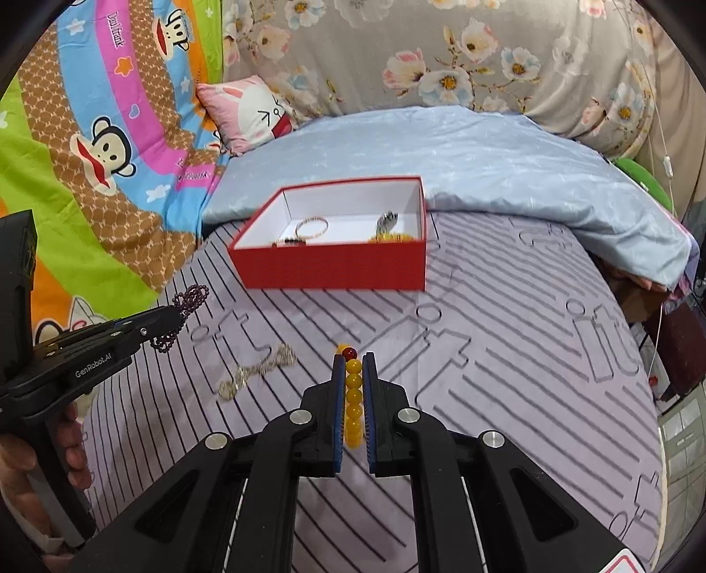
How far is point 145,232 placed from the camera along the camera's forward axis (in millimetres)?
422

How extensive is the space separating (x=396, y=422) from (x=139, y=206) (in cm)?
64.3

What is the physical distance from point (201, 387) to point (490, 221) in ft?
1.46

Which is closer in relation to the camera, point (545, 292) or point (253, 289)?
point (545, 292)

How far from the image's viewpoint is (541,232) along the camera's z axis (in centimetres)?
34.4

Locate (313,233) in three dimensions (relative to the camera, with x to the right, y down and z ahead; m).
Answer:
(-0.063, -0.099, 0.417)

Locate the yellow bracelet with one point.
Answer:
[354,397]

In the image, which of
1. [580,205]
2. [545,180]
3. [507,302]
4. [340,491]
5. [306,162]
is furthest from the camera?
[306,162]

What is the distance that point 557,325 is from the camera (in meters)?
0.23

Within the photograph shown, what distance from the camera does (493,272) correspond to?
0.972ft

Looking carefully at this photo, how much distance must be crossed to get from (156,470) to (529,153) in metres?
0.95

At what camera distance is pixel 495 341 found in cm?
23.3

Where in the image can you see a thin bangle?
(311, 227)

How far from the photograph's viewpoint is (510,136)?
680 mm

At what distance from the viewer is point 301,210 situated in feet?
1.47

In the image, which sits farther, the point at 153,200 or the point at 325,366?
the point at 153,200

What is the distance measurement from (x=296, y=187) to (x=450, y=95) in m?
0.91

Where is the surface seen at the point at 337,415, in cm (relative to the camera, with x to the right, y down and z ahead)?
(-0.5, 3.5, 7.5)

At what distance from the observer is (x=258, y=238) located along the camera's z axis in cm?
37.1
